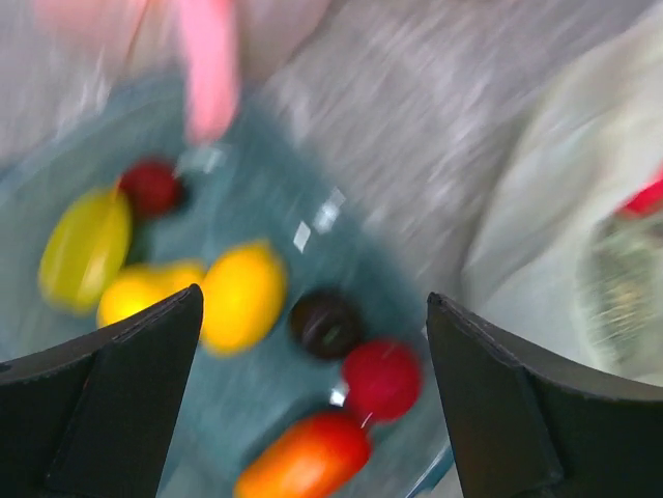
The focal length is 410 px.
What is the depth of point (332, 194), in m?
0.381
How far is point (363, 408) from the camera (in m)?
0.316
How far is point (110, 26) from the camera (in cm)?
31.1
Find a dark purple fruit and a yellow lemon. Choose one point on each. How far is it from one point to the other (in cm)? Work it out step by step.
Dark purple fruit: at (324, 325), depth: about 31.5 cm
Yellow lemon: at (243, 296), depth: about 30.6 cm
Difference across the image: about 6.5 cm
Depth difference = 31.5 - 30.6 = 0.9 cm
Distance = sqrt(difference across the image^2 + depth difference^2) = sqrt(6.5^2 + 0.9^2) = 6.6 cm
